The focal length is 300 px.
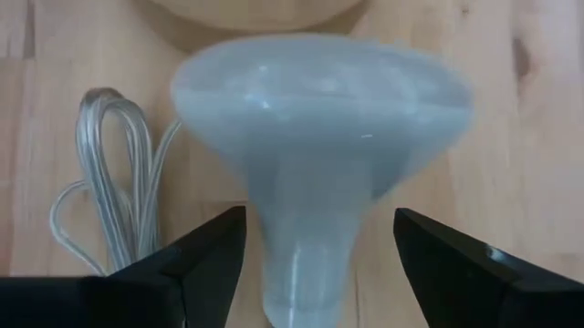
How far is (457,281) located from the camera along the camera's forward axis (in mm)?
72

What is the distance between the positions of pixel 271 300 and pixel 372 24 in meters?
0.148

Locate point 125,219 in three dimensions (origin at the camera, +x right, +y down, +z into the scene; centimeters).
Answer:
(-7.1, 2.3, 12.3)

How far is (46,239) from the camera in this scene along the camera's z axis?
0.126m

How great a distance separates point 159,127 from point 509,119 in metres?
0.183

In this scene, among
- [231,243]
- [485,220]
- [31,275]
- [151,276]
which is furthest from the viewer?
[485,220]

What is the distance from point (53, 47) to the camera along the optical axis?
135mm

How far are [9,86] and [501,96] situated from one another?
24.4cm

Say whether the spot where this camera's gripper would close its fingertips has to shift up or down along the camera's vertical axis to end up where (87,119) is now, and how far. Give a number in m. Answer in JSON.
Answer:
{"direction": "up", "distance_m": 0.036}

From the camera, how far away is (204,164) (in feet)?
0.458

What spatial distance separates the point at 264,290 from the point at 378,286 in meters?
0.056

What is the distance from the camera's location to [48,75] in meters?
0.134

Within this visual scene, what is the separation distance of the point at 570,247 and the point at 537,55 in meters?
0.108

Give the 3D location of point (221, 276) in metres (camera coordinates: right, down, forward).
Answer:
(-0.019, 0.030, 0.079)

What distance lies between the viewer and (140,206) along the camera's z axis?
126mm

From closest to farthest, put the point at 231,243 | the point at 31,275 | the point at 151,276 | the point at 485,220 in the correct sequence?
the point at 151,276 → the point at 231,243 → the point at 31,275 → the point at 485,220

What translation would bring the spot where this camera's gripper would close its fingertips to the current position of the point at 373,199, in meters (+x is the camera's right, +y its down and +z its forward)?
(0.030, -0.002, 0.039)

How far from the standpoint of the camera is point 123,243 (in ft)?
0.392

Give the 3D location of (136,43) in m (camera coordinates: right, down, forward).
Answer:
(-0.075, -0.059, 0.140)

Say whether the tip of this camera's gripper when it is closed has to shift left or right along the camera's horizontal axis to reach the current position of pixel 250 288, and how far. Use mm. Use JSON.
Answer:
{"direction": "left", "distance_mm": 31}

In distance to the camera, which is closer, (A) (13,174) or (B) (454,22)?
(A) (13,174)

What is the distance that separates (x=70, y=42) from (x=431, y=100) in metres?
0.184

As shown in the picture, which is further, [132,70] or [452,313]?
[132,70]

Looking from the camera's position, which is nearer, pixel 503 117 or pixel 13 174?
pixel 13 174

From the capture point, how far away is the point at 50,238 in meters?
0.127

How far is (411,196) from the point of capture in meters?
0.151

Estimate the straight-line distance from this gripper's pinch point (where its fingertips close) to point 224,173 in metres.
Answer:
0.056
